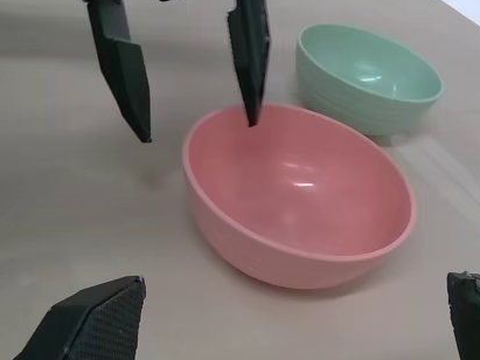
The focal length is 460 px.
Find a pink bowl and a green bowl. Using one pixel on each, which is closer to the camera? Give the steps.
Pink bowl: pixel (300, 201), depth ~ 30.1 cm
Green bowl: pixel (355, 92), depth ~ 34.9 cm
Comparison: 30.1 < 34.9
Closer: pink bowl
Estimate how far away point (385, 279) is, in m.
0.29
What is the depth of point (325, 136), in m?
0.31
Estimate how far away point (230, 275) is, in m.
0.26
